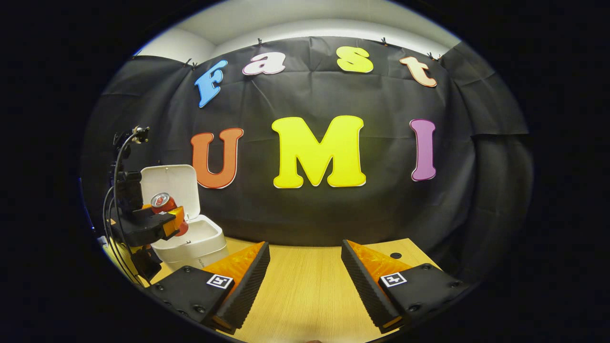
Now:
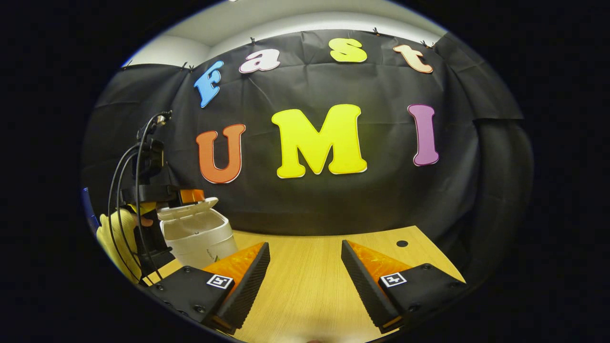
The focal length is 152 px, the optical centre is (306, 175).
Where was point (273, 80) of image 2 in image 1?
[276, 84]
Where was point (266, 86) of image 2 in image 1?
[268, 91]
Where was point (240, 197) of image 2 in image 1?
[233, 205]
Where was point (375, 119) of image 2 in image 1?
[376, 133]
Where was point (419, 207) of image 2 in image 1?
[413, 221]
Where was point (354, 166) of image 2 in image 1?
[353, 180]
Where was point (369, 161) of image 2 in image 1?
[368, 175]
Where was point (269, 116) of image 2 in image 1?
[270, 122]
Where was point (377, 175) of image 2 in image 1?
[375, 189]
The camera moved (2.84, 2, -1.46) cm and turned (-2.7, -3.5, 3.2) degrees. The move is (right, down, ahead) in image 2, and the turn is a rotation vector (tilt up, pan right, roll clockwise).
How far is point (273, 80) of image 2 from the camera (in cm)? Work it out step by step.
In image 1: (276, 84)
Lens distortion: too large to triangulate
Depth ≈ 61.0 cm
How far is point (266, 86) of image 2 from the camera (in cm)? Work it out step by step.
In image 1: (268, 91)
Lens distortion: too large to triangulate
Depth ≈ 61.8 cm
